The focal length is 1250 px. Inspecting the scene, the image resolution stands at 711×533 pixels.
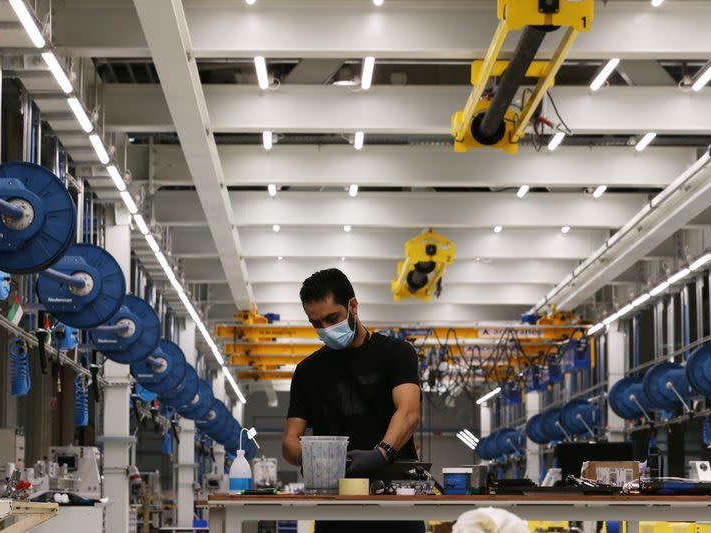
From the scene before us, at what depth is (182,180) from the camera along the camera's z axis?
14.5 meters

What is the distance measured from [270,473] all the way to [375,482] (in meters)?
15.3

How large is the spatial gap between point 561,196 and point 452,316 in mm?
6145

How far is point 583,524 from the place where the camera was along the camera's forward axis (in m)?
15.3

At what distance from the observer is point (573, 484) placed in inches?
242

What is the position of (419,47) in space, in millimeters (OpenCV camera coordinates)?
(520, -1778, 10161)

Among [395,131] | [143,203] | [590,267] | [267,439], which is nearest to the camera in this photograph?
[395,131]

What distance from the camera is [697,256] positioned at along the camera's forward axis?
1643cm

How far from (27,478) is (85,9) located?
4.08 meters

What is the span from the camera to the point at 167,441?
21.4 m

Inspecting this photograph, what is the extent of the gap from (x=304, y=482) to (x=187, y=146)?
761 cm

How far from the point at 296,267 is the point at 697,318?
6120mm

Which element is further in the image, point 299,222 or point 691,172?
point 299,222

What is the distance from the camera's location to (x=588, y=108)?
488 inches

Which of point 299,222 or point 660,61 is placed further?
point 299,222

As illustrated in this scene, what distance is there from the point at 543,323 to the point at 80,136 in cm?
1168

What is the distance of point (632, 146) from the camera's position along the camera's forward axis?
14.5m

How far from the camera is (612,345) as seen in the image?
2132 centimetres

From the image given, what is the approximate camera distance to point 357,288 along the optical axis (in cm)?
2125

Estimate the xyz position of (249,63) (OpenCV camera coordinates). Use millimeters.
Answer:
(-1061, -2031, 12507)

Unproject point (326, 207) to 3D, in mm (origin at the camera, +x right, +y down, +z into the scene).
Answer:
(-379, -772, 16357)

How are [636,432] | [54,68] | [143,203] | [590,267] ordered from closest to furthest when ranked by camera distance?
[54,68] → [143,203] → [590,267] → [636,432]

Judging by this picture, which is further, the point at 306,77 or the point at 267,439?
the point at 267,439
